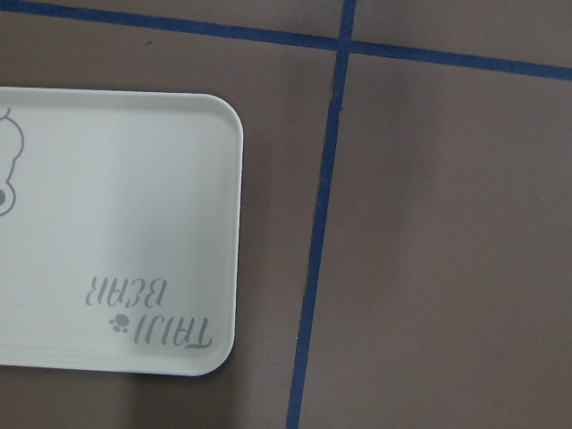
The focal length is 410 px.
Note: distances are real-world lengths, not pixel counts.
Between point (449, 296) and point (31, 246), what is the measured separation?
1.133ft

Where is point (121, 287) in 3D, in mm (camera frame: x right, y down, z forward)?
(-136, 61, 339)

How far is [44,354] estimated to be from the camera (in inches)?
13.30

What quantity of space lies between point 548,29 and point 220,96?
10.80 inches

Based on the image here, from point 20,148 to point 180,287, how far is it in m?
0.17

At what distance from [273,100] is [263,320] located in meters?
0.18

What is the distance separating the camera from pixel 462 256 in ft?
1.11

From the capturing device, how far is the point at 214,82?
0.34 metres

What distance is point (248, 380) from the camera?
33.9 centimetres

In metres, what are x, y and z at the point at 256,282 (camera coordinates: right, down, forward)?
(-0.025, 0.057, 0.339)

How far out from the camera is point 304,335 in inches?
13.34

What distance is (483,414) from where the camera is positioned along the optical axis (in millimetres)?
337

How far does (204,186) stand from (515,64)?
273 mm

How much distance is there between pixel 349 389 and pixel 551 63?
314 millimetres

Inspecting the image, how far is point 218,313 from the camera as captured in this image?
1.108 feet

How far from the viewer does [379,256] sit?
33.8 cm

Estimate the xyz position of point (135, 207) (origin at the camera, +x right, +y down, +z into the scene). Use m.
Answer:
(-0.124, -0.004, 0.339)

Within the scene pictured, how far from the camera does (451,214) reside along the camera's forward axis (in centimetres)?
33.8
